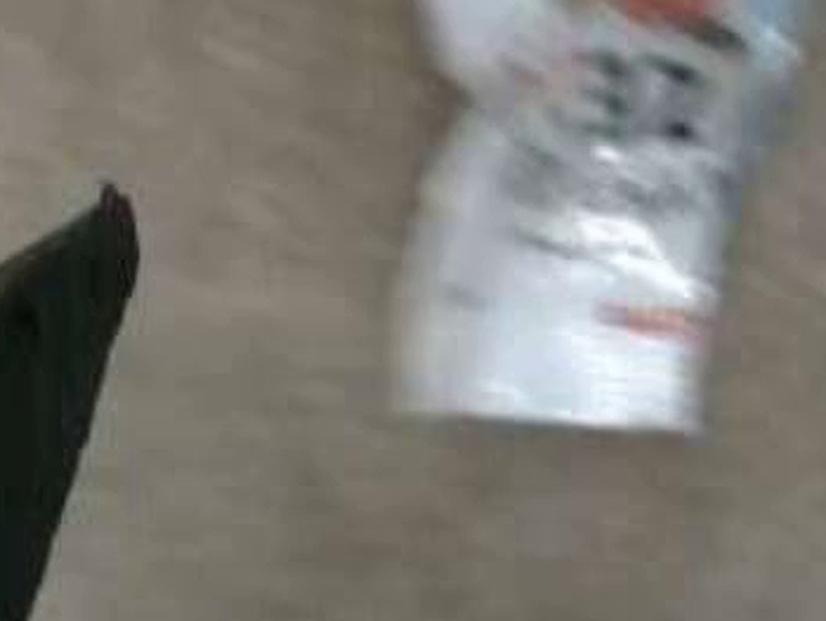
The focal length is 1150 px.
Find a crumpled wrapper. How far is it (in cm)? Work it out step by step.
Location: (624, 38)
Endpoints: (416, 4), (817, 13)
Span in the image = sqrt((817 - 416)^2 + (13 - 4)^2) = 401 px
True span ≈ 6.4 cm
Distance = focal length * true span / span in the image = 1150 * 6.4 / 401 = 18.4 cm
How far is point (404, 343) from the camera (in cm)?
19.0
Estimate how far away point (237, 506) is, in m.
0.193
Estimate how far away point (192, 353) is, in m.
0.194
